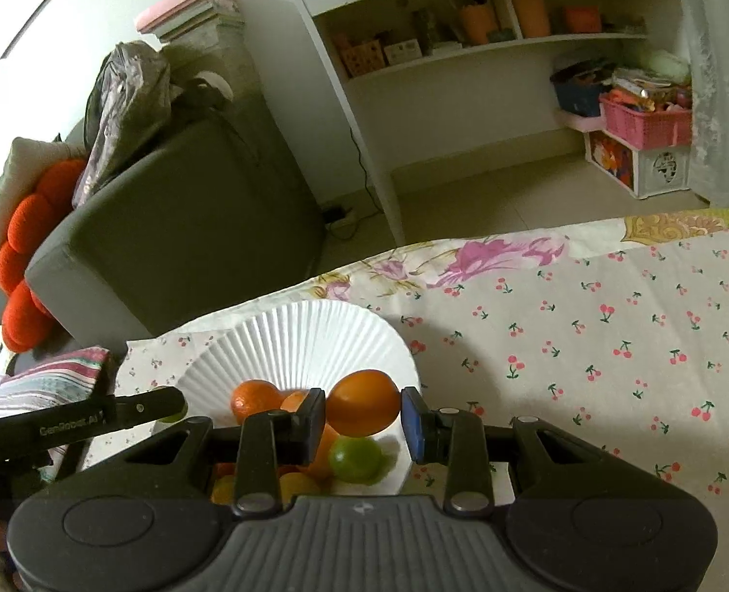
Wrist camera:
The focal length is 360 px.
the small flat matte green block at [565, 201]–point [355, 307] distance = Not in this picture.
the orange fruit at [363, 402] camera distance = 13 centimeters.
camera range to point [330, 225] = 116 centimeters.
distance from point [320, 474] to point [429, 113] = 112 centimeters.
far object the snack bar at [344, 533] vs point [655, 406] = No snack bar in this image.
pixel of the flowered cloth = [472, 259]
